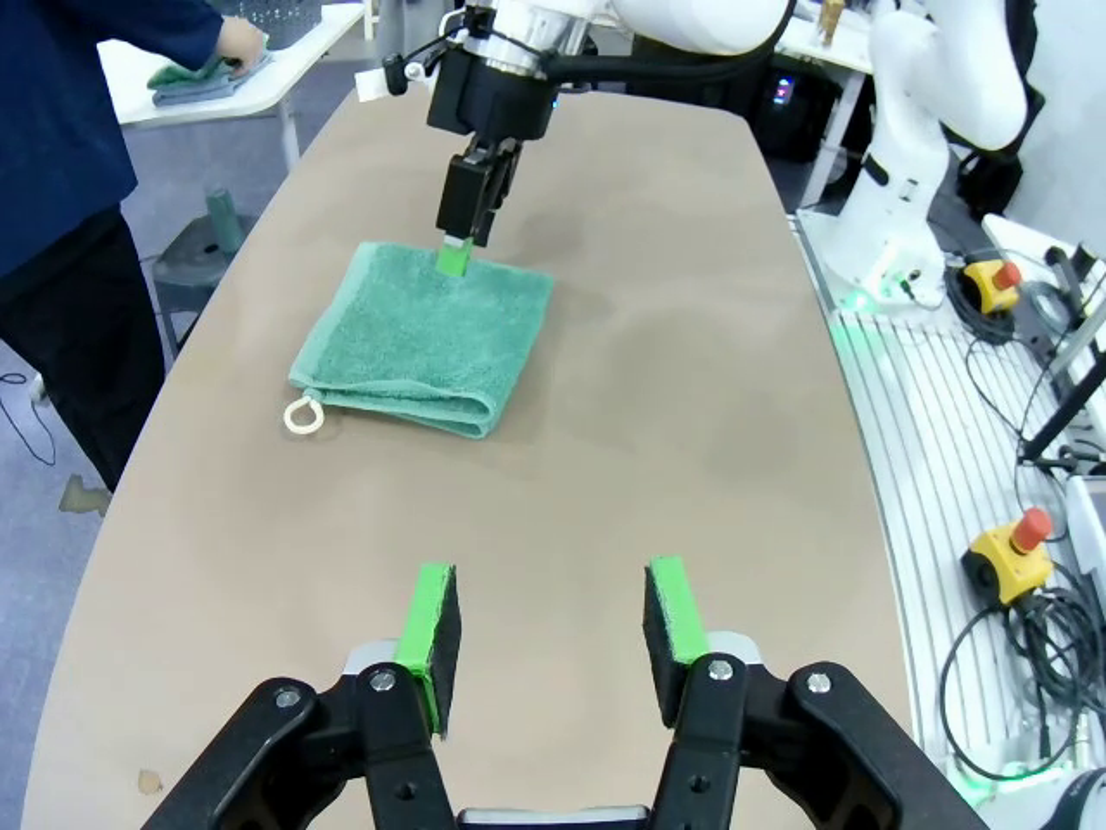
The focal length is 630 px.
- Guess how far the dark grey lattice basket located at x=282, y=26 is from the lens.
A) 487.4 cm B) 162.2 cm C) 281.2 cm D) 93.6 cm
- D)
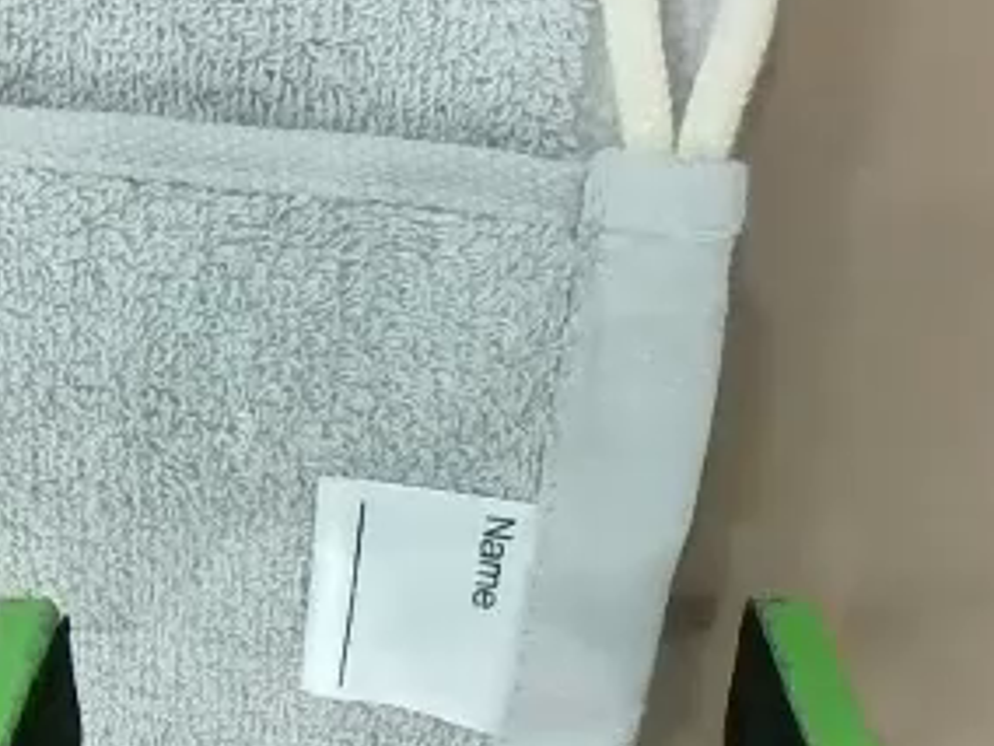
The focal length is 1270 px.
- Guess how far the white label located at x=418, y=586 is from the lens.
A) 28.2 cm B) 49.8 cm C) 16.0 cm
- C)
